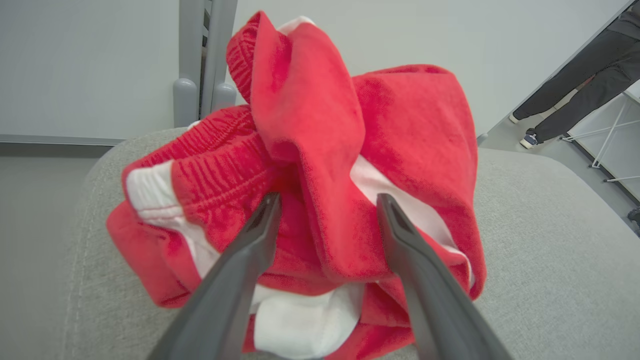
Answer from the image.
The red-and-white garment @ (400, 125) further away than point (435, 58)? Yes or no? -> no
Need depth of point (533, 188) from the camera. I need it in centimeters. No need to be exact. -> about 40 cm
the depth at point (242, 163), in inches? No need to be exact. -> about 4 in
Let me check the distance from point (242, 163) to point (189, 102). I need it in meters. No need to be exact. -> about 0.45 m
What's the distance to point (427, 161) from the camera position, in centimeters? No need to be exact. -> about 12 cm
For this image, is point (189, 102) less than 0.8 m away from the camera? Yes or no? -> yes
